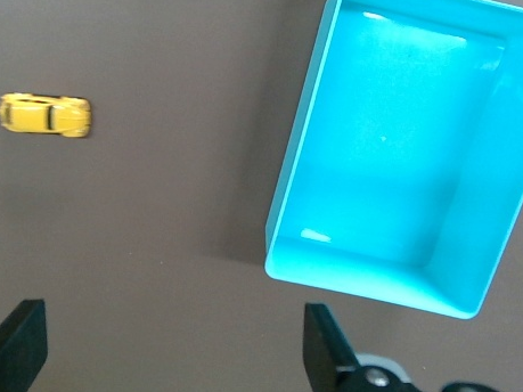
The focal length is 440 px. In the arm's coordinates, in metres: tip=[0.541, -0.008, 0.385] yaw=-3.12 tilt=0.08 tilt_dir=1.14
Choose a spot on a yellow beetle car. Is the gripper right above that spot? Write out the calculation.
Yellow beetle car: pixel (26, 113)
Going straight down, the gripper lands at: (206, 141)
Gap right in the image ~ -0.202 m
Gap up in the image ~ 0.041 m
Image right, in the arm's axes = (cos(yaw), sin(yaw)) = (cos(-3.12), sin(-3.12)) = (-1.000, -0.022)
Image up, in the arm's axes = (-sin(yaw), cos(yaw)) = (0.022, -1.000)
Move = gap right * image right + gap up * image up = -0.202 * (-1.000, -0.022) + 0.041 * (0.022, -1.000) = (0.203, -0.037) m
Goal = tip + move = (0.541, -0.008) + (0.203, -0.037) = (0.744, -0.045) m
Distance to move = sqrt(0.203**2 + (-0.037)**2) = 0.206 m
Lined up (within 0.02 m)? 0.206 >= 0.02, so no
